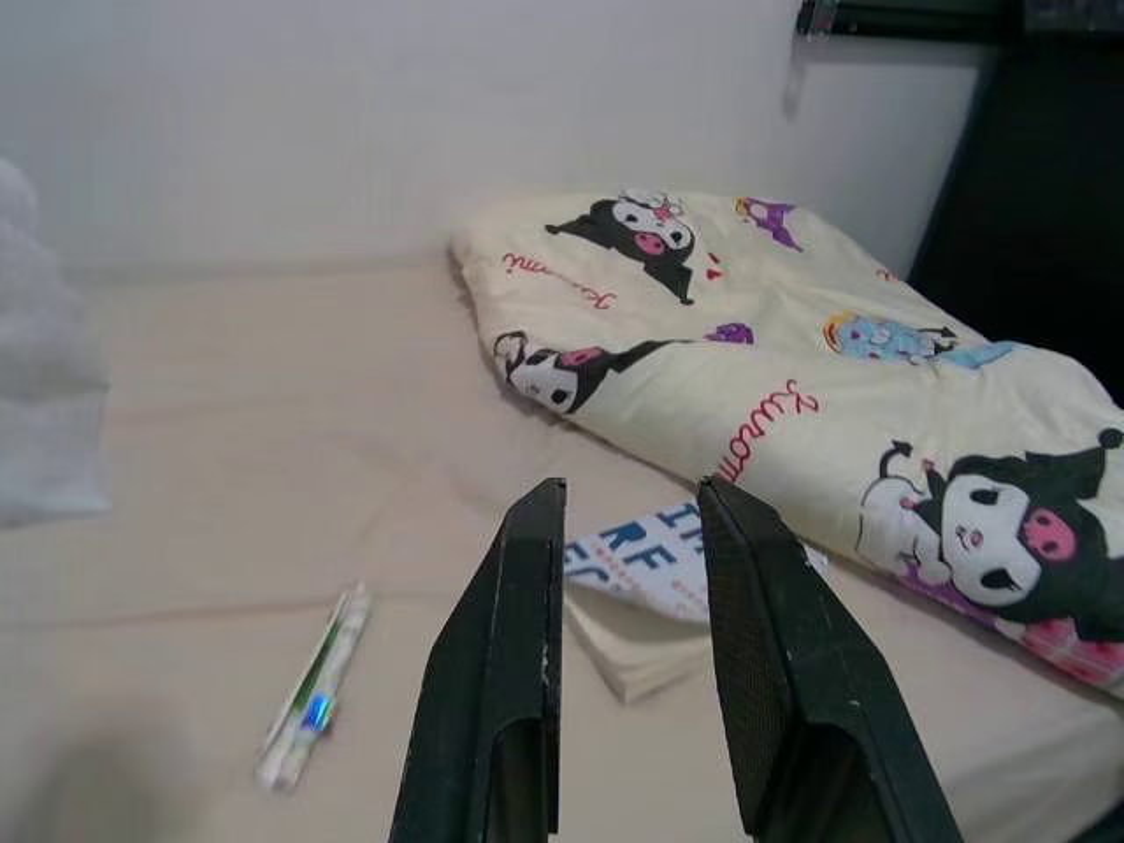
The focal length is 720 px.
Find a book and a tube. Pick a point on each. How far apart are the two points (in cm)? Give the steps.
Book: pixel (677, 571), depth: about 57.4 cm
Tube: pixel (313, 684), depth: about 48.0 cm
Difference across the image: about 26.5 cm
Depth difference = 57.4 - 48.0 = 9.4 cm
Distance = sqrt(difference across the image^2 + depth difference^2) = sqrt(26.5^2 + 9.4^2) = 28.1 cm
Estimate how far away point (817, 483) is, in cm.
60.2
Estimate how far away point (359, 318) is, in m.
0.891
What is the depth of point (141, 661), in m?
0.483
